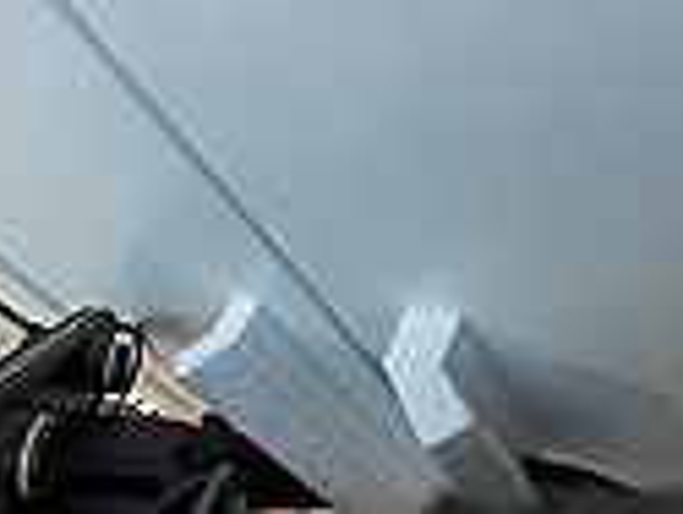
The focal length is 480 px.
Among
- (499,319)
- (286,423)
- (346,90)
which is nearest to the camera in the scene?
(346,90)

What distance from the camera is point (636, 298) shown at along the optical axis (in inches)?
3.00

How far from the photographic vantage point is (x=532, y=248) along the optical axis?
0.255ft

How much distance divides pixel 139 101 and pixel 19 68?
0.121 feet

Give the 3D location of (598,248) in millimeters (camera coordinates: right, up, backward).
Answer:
(37, 1, -72)

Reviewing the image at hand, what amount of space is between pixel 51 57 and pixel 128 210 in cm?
4.8

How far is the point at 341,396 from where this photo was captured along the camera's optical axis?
6.16 inches

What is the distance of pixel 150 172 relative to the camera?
0.11 metres

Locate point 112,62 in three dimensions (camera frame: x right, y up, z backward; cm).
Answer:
(-4.4, 3.7, -8.7)

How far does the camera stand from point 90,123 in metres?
0.11

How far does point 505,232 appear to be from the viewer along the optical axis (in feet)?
0.25

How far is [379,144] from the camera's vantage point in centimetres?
7.5

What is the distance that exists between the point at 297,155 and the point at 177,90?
26 mm

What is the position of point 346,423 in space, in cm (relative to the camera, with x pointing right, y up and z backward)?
(0.2, -5.6, -16.1)

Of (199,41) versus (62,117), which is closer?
(199,41)

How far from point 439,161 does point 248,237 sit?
0.06 m

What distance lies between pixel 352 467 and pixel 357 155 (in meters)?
0.13

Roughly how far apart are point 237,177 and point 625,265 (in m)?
0.07

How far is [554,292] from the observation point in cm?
8.3

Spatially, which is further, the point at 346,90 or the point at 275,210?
the point at 275,210

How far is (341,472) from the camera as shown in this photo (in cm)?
16.8

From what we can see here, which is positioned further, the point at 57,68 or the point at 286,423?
the point at 286,423

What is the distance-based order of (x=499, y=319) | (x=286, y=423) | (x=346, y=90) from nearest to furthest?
(x=346, y=90)
(x=499, y=319)
(x=286, y=423)
